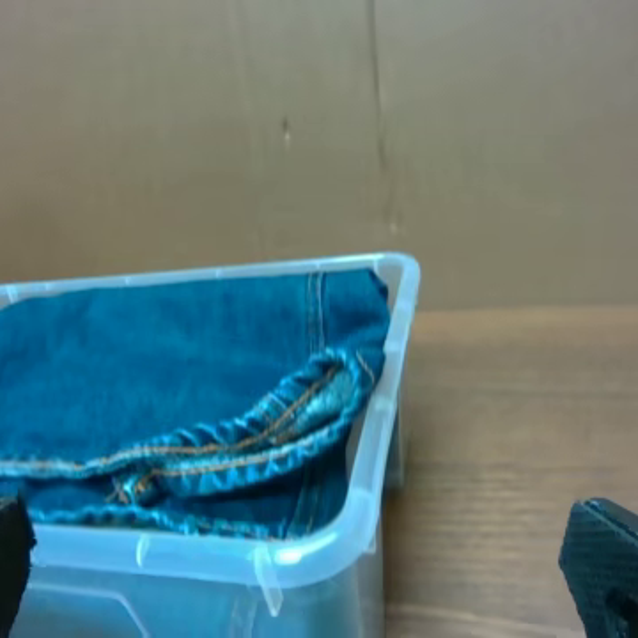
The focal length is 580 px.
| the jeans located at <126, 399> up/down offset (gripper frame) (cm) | down 10.7 |
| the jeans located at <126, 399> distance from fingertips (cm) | 25.0 |
